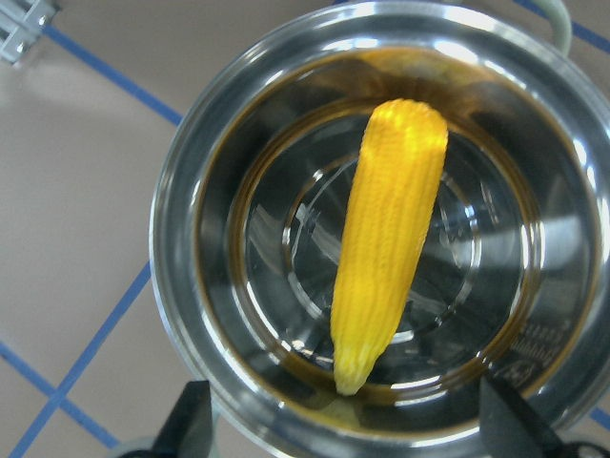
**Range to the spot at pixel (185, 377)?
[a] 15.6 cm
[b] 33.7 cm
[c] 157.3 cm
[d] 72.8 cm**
b

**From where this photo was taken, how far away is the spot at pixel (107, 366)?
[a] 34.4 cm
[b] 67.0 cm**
a

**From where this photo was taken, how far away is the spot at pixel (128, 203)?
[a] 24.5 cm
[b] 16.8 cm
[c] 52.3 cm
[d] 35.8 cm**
d

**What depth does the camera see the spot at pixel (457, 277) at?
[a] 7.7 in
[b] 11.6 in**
b

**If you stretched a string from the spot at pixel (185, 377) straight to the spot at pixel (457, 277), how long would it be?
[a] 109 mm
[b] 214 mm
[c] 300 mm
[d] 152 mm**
b

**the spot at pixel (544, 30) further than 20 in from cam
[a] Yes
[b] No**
b

